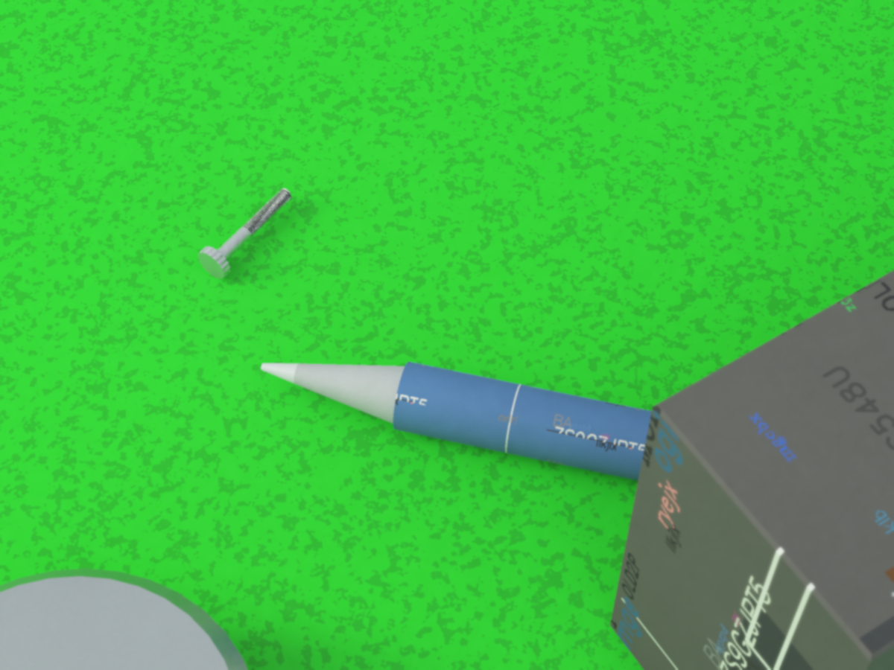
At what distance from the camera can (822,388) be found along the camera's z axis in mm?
310

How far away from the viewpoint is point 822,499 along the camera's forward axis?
29.6 centimetres

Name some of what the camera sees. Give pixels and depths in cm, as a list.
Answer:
- marker [486,412]: 40.3 cm

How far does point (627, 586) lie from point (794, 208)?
14.8 centimetres

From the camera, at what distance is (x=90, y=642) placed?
0.347 metres

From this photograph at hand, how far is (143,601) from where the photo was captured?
0.352 meters

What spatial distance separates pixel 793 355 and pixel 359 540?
13.2 centimetres

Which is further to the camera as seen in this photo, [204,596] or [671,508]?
[204,596]

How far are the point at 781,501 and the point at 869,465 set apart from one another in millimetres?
19

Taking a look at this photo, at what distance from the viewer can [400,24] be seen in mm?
506

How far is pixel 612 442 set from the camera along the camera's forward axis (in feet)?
1.308

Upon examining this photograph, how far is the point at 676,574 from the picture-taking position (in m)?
0.336

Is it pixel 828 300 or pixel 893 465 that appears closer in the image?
pixel 893 465

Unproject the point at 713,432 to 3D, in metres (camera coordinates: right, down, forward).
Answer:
(0.050, 0.018, 0.304)

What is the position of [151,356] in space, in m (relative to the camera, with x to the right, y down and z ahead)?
(-0.079, 0.006, 0.433)

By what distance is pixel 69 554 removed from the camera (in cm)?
39.8

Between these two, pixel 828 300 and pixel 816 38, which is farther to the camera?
pixel 816 38
